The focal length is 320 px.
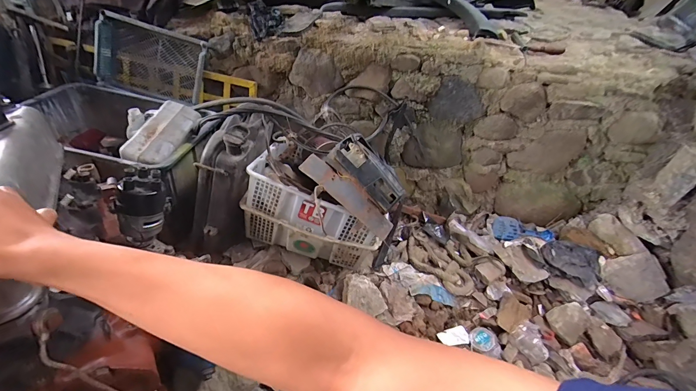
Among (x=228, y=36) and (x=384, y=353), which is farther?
(x=228, y=36)

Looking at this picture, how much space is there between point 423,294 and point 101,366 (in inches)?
36.16

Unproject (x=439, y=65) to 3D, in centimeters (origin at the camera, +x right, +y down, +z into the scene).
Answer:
(32.7, -46.7, 114.4)

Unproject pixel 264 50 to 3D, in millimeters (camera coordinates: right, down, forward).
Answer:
(-317, -550, 1206)

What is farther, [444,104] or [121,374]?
[444,104]

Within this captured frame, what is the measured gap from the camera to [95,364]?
15.92 inches

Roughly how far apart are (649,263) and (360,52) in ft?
4.069

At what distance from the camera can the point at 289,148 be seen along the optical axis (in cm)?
122.1

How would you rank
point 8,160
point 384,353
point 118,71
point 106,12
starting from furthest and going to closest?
point 118,71, point 106,12, point 8,160, point 384,353

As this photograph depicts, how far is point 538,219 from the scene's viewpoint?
52.97 inches

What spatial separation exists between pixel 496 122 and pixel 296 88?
78.2 centimetres

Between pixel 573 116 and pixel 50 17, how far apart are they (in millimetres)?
2052

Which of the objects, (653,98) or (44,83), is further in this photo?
(44,83)

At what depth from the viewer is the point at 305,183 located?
108.9 cm

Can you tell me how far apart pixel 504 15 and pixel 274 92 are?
3.288 ft

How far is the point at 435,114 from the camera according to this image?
48.61 inches

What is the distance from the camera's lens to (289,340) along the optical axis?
0.757 ft

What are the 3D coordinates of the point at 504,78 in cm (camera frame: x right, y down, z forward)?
(54.3, -40.7, 110.9)

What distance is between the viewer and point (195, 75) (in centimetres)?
123.7

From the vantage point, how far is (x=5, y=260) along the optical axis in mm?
233

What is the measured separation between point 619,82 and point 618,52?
11.3 centimetres

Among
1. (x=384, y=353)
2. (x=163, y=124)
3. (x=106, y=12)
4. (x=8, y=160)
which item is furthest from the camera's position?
(x=106, y=12)

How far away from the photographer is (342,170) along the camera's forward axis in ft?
3.292
